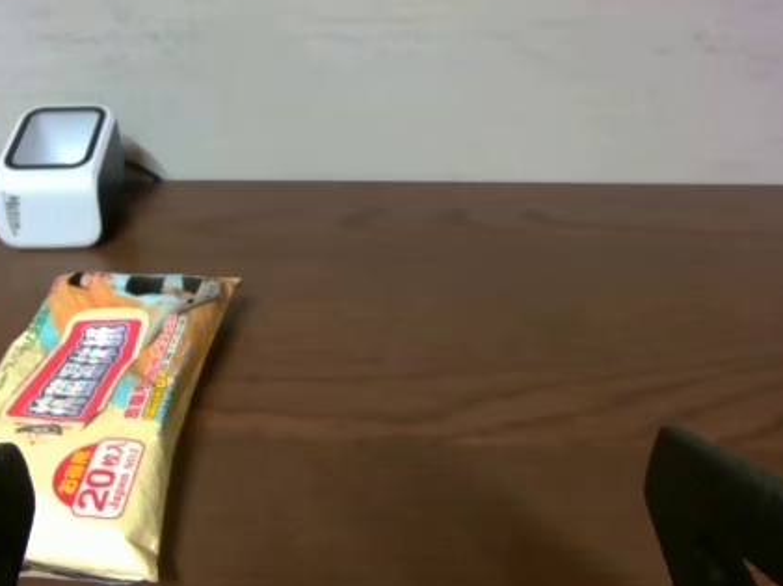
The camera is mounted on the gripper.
> The yellow wipes packet: still ahead of the fingertips after they advance 20 cm in the direction they face? Reply YES or NO.
NO
> In this picture, the yellow wipes packet is left of the gripper or right?
left
